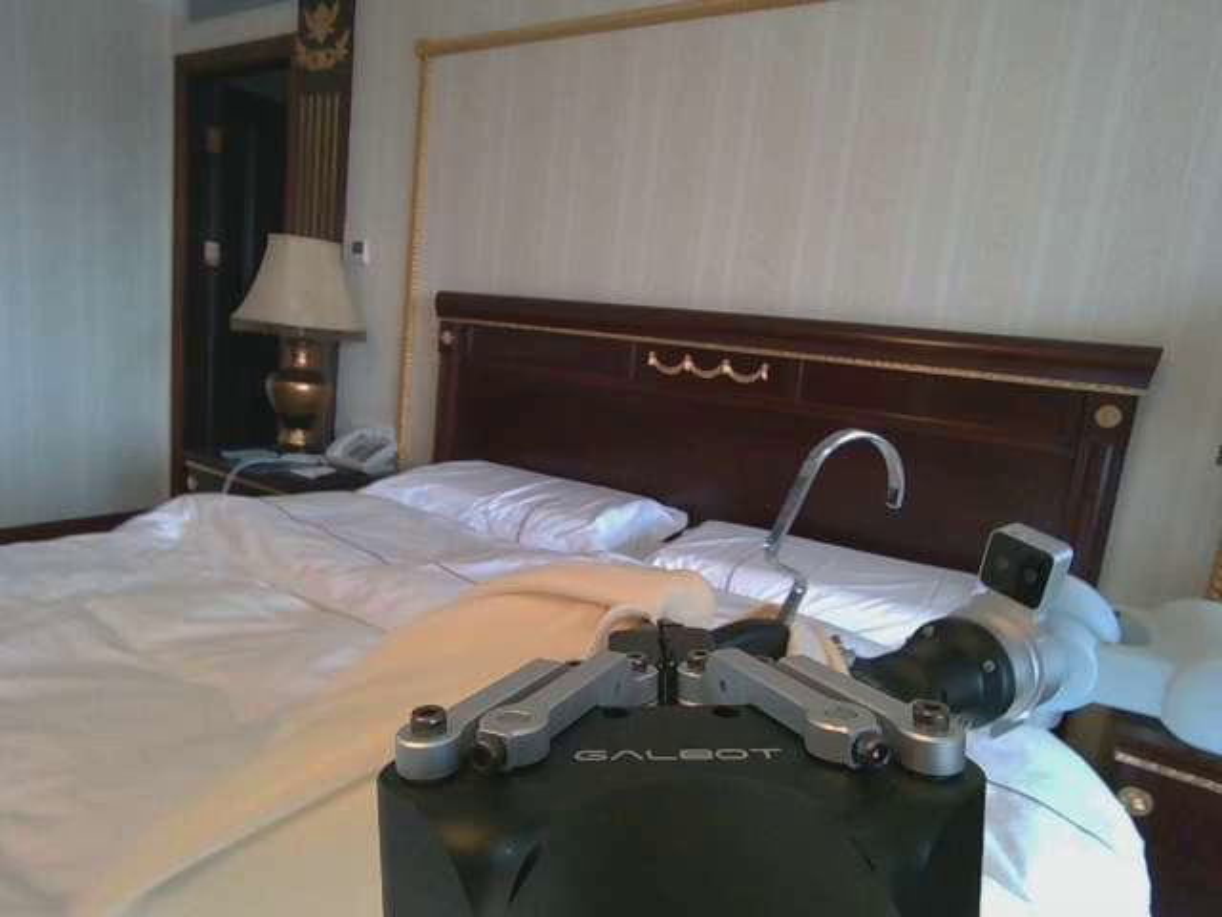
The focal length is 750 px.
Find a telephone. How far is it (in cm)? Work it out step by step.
Position in the image: (367, 449)
Endpoints: (327, 451), (396, 451)
Apparent size = 396 - 327 = 69 px
Physical size ≈ 21.8 cm
Distance from the camera = focal length × physical size / apparent size = 750 × 21.8 / 69 = 237.0 cm
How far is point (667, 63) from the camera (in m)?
2.016
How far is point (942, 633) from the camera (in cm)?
46.2
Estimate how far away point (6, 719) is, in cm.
84.9
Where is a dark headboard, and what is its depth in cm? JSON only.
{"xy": [1012, 428], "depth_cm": 162.2}
